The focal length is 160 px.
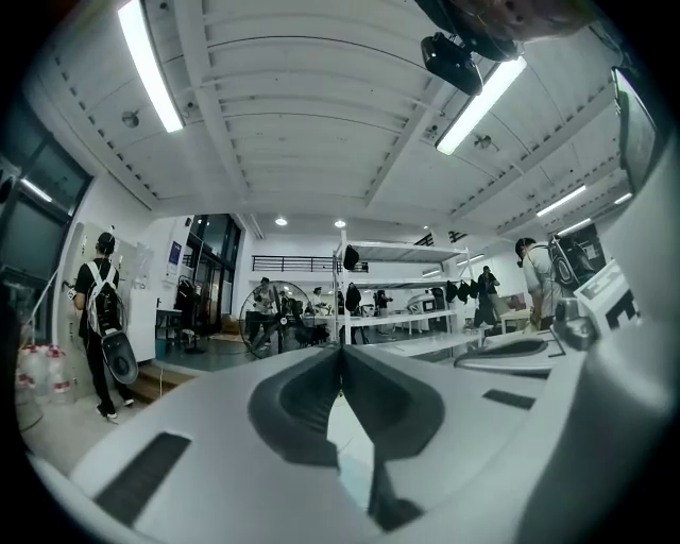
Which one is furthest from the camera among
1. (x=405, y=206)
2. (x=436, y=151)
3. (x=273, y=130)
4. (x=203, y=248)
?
(x=203, y=248)

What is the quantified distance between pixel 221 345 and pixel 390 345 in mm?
3616

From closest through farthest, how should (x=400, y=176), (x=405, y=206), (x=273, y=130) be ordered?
(x=273, y=130) < (x=400, y=176) < (x=405, y=206)

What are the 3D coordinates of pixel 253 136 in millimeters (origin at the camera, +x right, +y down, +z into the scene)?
(-936, -1440, 1329)

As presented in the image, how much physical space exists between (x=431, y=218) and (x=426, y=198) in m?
0.492

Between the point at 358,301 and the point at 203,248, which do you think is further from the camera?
the point at 203,248

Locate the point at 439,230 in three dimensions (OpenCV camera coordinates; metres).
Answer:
(1.951, -0.750, 2.796)

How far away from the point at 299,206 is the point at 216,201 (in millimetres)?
1357

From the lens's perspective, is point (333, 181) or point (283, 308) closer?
point (283, 308)

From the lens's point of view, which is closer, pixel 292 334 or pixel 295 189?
pixel 292 334

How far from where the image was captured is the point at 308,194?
2366mm

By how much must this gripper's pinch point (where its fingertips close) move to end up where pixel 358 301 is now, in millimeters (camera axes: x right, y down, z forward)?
(175, 260, 1390)

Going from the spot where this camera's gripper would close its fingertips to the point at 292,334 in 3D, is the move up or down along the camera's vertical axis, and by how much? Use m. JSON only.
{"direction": "down", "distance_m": 0.599}

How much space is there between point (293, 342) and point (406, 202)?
109.27 inches

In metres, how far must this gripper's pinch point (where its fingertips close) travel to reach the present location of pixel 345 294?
1.442

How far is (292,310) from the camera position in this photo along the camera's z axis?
1.546 m

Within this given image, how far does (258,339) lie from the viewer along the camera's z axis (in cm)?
126.8

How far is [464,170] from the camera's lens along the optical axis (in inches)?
69.47

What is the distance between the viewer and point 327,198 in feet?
7.961

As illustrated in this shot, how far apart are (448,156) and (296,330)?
2789 millimetres

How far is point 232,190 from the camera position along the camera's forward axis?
205.6 centimetres

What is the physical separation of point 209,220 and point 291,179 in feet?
13.423

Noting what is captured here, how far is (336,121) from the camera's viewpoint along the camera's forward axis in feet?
4.221

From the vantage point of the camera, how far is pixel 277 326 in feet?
4.606

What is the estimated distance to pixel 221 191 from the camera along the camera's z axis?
2.034 meters

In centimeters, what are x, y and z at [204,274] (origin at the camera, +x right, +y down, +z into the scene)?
(-407.1, 19.2, 401.2)

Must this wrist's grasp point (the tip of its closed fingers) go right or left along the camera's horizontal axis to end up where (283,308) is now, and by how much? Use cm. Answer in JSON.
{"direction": "left", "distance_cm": 55.3}
